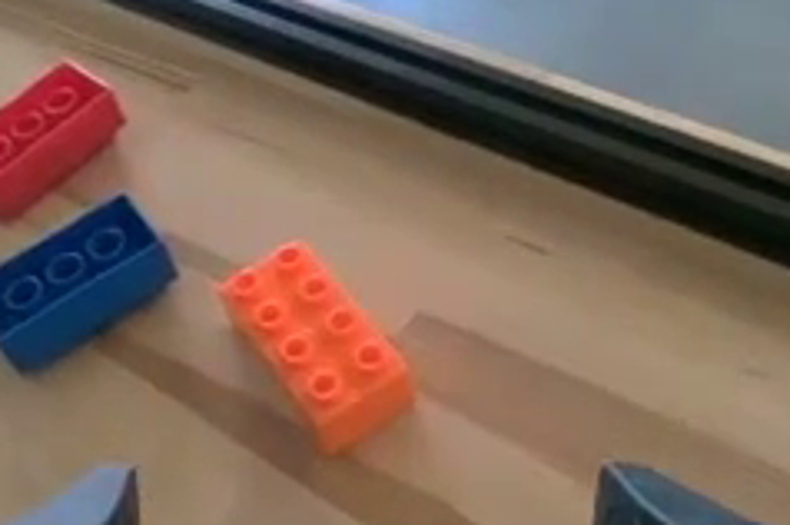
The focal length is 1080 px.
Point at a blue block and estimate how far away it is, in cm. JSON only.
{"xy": [91, 274], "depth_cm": 36.8}
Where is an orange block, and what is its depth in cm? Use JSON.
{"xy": [340, 367], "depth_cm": 31.9}
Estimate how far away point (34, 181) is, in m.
0.412
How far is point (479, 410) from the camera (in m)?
0.324
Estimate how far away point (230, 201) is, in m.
0.399
